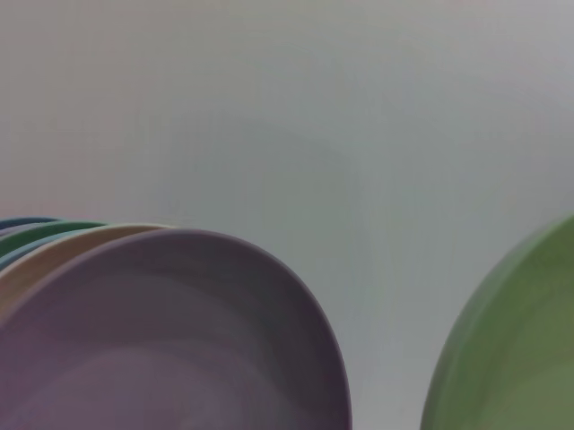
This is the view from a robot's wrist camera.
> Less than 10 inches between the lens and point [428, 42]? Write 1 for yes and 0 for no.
0
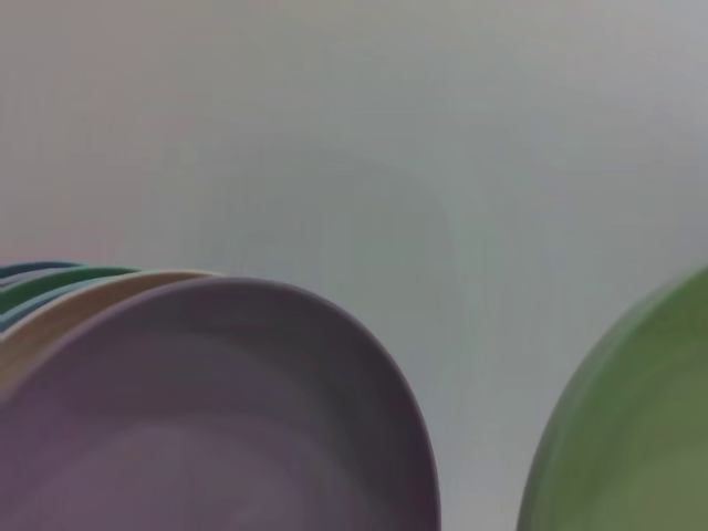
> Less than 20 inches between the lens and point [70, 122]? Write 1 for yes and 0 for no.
1
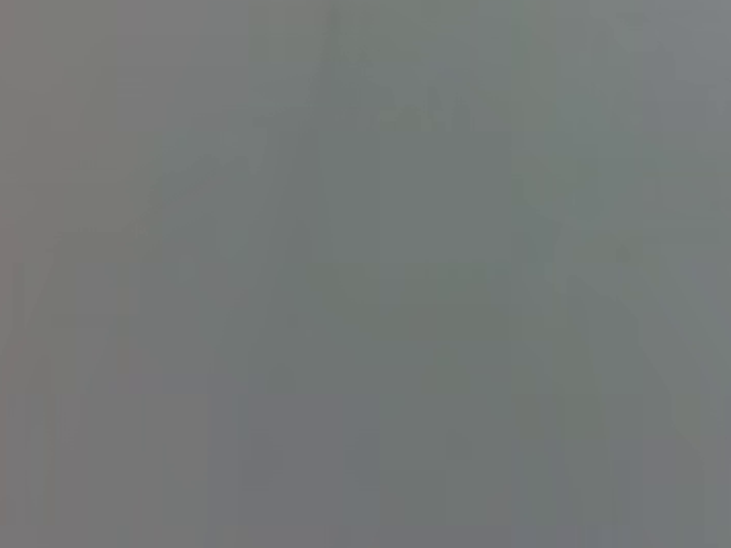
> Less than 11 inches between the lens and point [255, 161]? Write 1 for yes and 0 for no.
0
